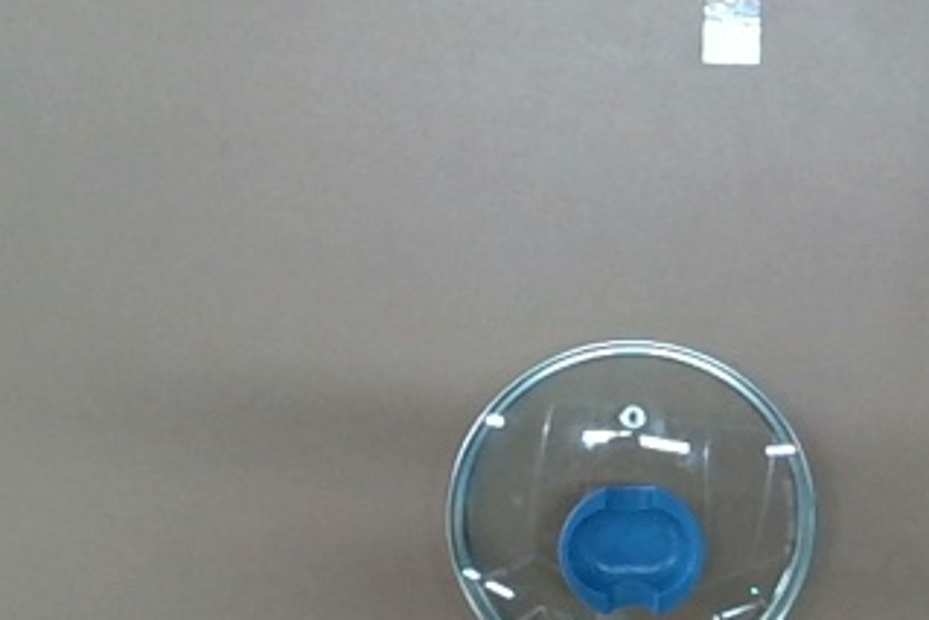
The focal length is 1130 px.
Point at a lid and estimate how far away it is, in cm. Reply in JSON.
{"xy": [627, 487], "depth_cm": 49.1}
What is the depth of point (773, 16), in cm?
49.9
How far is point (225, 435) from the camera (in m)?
0.53
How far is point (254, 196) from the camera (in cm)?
51.3
